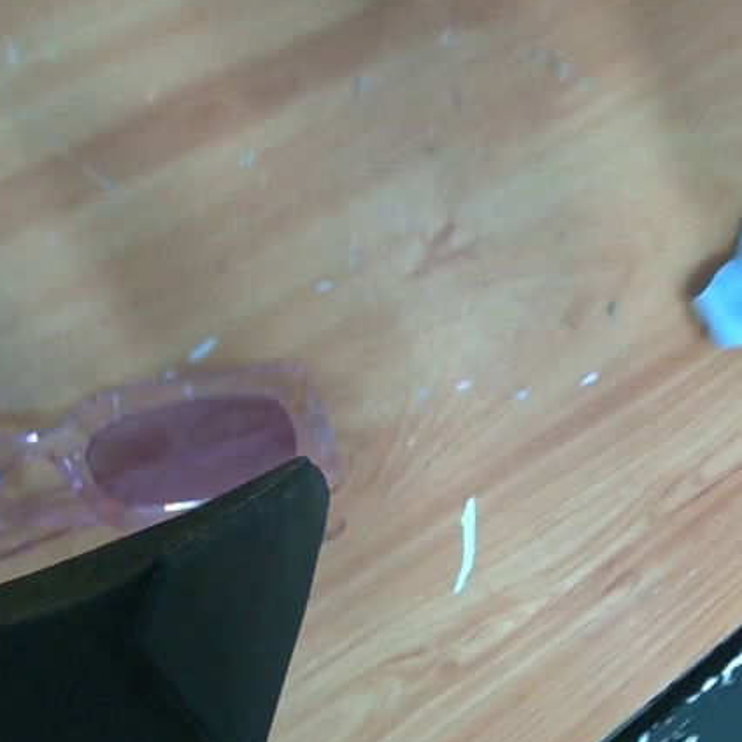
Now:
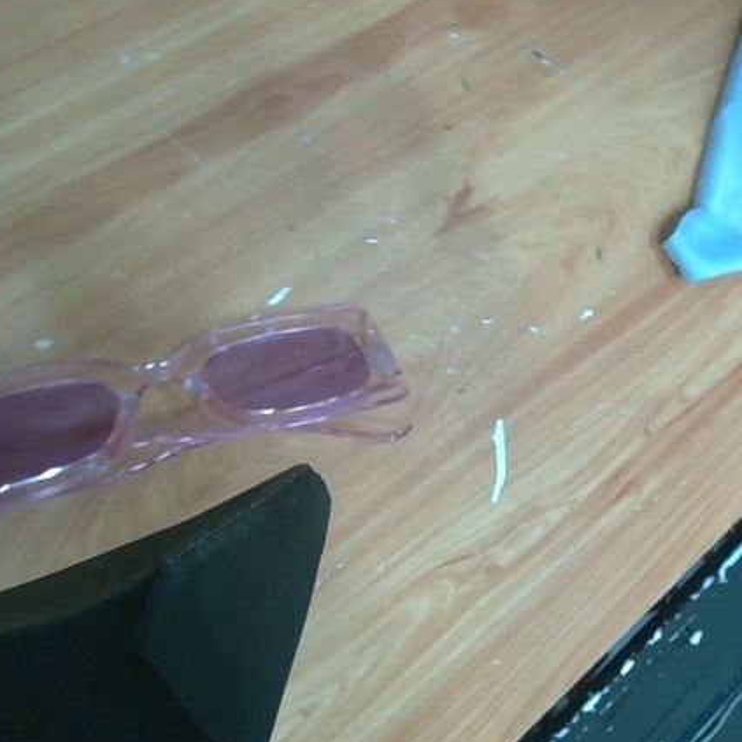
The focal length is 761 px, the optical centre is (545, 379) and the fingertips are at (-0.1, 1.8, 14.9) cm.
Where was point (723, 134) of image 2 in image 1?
out of view
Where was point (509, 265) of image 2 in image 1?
[496, 319]
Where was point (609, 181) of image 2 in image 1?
[631, 221]
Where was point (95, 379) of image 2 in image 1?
out of view
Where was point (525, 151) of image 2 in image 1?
[527, 182]
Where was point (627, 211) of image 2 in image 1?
[651, 258]
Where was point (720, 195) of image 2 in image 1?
out of view
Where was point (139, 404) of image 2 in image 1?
[1, 484]
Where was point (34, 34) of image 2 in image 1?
out of view
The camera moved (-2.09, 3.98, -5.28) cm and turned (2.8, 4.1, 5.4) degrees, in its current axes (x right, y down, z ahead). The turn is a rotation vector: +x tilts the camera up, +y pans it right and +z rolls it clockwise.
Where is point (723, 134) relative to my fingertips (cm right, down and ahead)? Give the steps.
In image 1: out of view, so can't triangulate
Depth: about 33.9 cm
Right of the camera = (x - centre x) * depth / focal length = (723 - 545) * 33.9 / 761 = 7.9 cm
Down from the camera = (y - centre y) * depth / focal length = (134 - 379) * 33.9 / 761 = -10.9 cm
Offset = (right, down, depth) - fingertips = (7.9, -10.9, 33.9) - (-0.1, 1.8, 14.9) = (8.0, -12.7, 19.0) cm
Between the fingers? no
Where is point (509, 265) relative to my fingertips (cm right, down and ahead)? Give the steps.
In image 1: (496, 319)
Lens distortion: small
With the camera's turn undone = (496, 319) rotated by (-2.8, -4.1, -5.4) degrees = (438, 363)
Disparity in y = 363 - 265 = 98 px
Pixels from centre = 363 - 379 = -16 px
Depth = (focal length * move down - pixels from centre * move ahead) / disparity = (761 * 3.98 - (-16) * (-5.28)) / 98 = (3028.78 - 84.48) / 98 = 2944.3 / 98 = 30.0 cm
Right of the camera = (x - centre x) * depth / focal length = (509 - 545) * 30.0 / 761 = -1.4 cm
Down from the camera = (y - centre y) * depth / focal length = (265 - 379) * 30.0 / 761 = -4.5 cm
Offset = (right, down, depth) - fingertips = (-1.4, -4.5, 30.0) - (-0.1, 1.8, 14.9) = (-1.3, -6.3, 15.1) cm
Between the fingers? no
